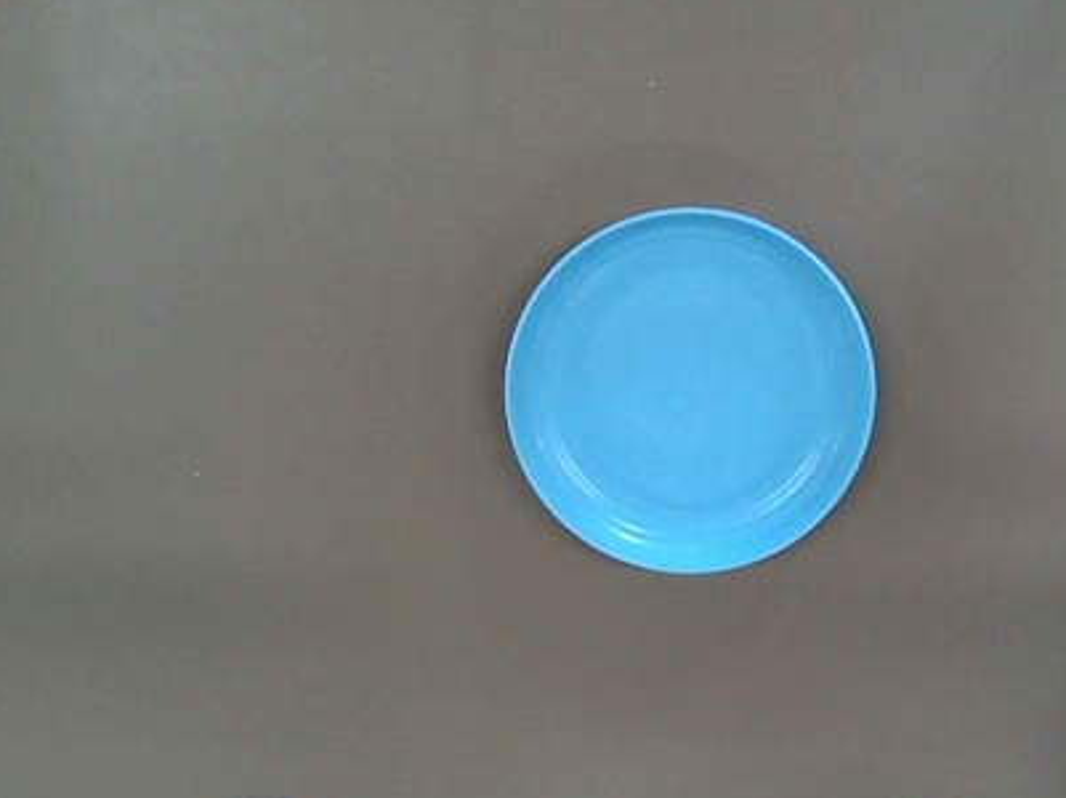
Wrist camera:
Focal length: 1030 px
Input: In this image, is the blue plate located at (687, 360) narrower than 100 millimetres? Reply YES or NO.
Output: NO
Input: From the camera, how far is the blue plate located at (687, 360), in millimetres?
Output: That's 566 millimetres.
